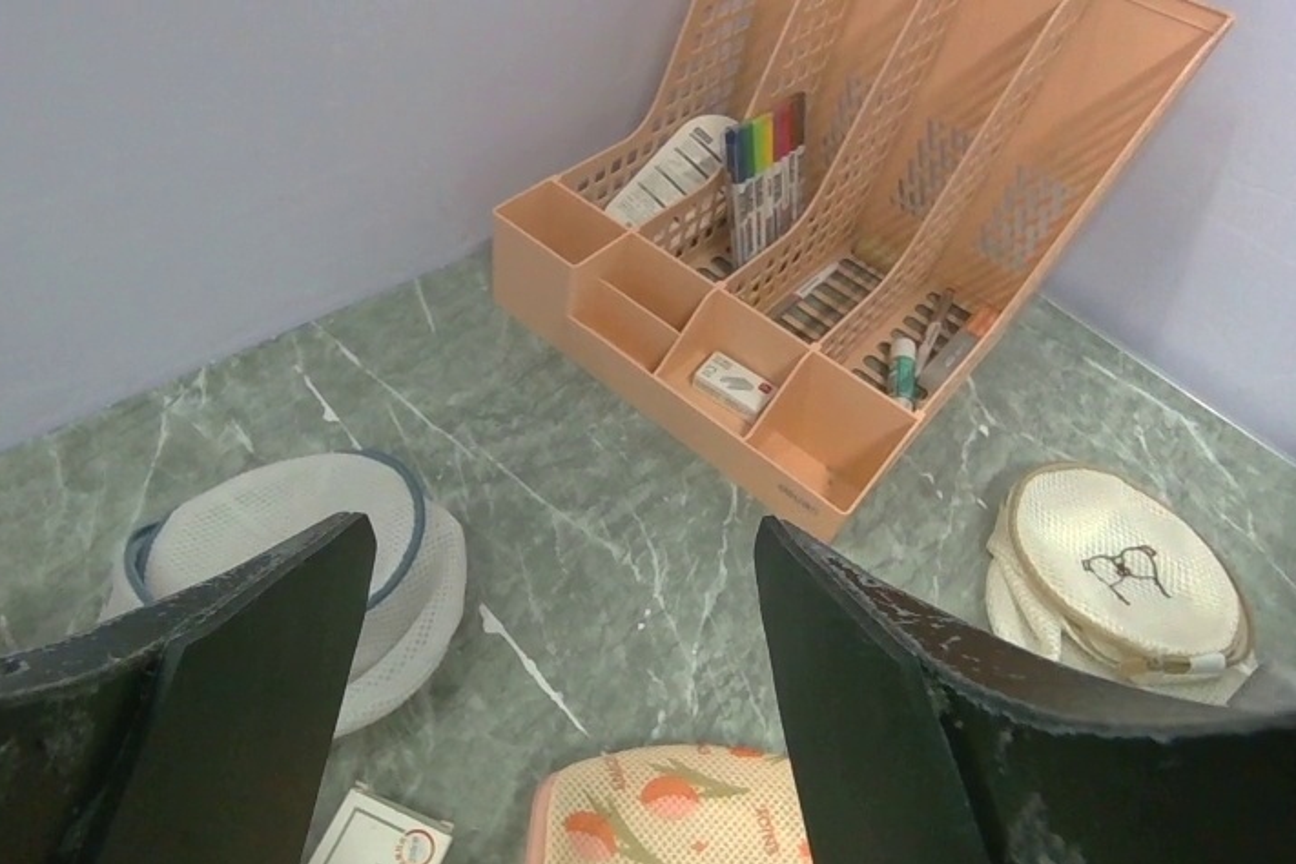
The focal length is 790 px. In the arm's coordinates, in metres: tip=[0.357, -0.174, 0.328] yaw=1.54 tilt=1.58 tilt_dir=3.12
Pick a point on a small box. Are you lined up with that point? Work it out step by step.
Small box: at (383, 839)
Going straight down, the gripper lands: below the picture
Error right in the picture ≈ -0.066 m
Error up in the picture ≈ 0.007 m
Picture right, in the arm's axes = (cos(yaw), sin(yaw)) = (cos(1.54), sin(1.54)) = (0.031, 1.000)
Picture up, in the arm's axes = (-sin(yaw), cos(yaw)) = (-1.000, 0.031)
Move = error right × picture right + error up × picture up = -0.066 × (0.031, 1.000) + 0.007 × (-1.000, 0.031) = (-0.009, -0.066) m
Goal = tip + move = (0.357, -0.174) + (-0.009, -0.066) = (0.348, -0.240) m
Distance to move = √((-0.009)² + (-0.066)²) = 0.067 m
Lined up (within 0.02 m)? 0.067 ≥ 0.02, so no
